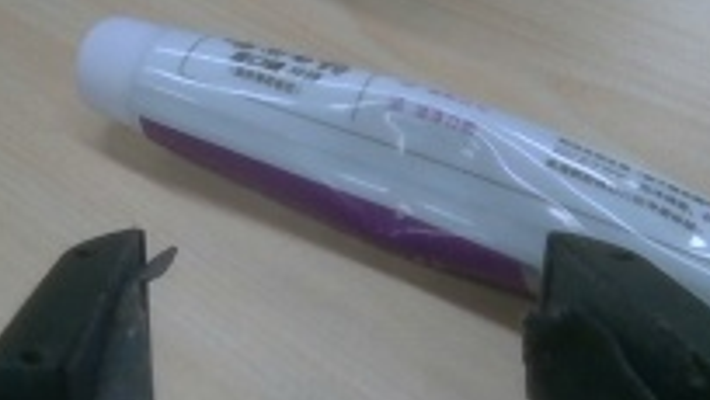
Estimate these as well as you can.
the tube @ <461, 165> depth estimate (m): 0.16
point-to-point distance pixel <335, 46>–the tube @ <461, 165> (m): 0.08
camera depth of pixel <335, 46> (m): 0.22
